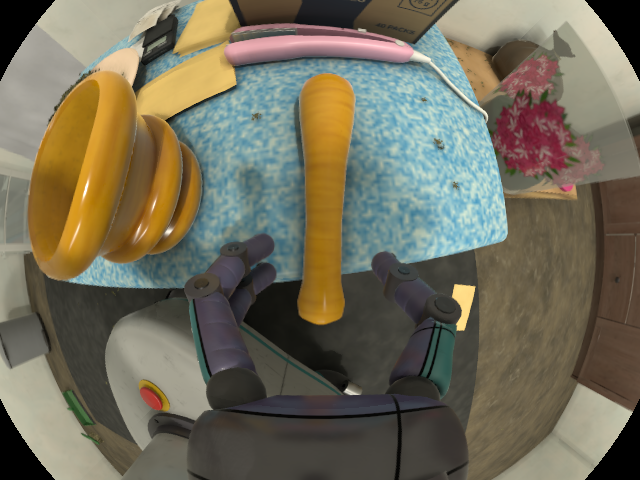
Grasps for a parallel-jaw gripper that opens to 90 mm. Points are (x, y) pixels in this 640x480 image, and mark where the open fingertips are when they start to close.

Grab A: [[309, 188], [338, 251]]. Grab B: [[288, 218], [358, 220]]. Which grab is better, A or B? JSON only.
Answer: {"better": "B", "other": "too_narrow"}

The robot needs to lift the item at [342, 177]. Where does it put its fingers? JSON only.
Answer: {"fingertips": [[288, 196], [359, 197]]}

